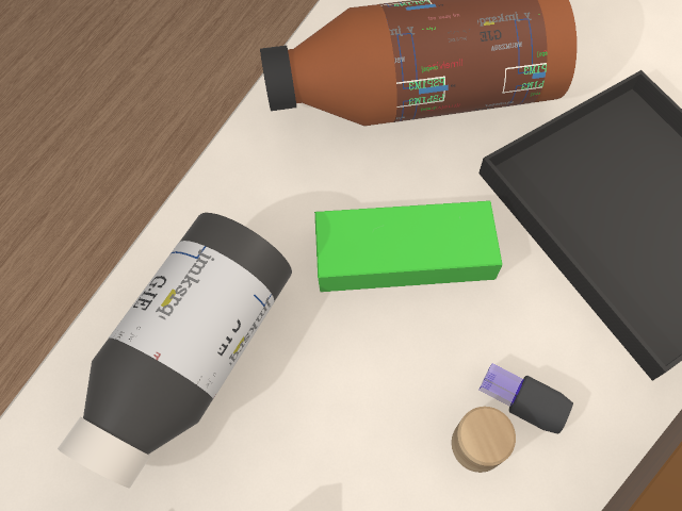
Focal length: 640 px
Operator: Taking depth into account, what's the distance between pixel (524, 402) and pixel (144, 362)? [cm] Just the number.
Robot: 15.1
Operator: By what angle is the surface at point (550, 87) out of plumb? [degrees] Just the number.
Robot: 0
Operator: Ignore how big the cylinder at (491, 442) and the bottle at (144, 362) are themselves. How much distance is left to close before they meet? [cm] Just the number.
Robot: 9.1
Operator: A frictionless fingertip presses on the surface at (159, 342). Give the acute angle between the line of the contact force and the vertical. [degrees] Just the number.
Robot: 7
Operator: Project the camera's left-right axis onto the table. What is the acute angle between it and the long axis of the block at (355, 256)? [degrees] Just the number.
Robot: 3
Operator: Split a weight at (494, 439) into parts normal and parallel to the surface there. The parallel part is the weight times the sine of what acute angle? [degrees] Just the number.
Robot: 0
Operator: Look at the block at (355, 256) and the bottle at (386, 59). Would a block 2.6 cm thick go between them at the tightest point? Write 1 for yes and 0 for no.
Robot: 1
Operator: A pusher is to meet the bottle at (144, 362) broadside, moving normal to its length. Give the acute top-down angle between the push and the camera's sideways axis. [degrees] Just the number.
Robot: 32
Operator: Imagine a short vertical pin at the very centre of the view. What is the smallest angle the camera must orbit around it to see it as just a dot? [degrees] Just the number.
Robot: 26
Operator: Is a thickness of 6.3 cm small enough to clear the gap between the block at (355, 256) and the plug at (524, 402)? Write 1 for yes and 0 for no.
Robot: 0
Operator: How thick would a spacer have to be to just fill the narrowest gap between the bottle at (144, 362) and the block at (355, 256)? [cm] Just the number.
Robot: 1.1
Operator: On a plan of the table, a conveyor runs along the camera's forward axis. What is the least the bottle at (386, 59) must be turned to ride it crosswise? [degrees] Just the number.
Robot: 9
